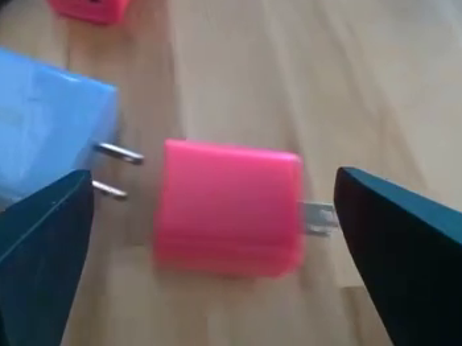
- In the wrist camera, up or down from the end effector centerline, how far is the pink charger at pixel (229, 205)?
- 0.010 m down
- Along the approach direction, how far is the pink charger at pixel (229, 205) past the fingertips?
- 0.006 m
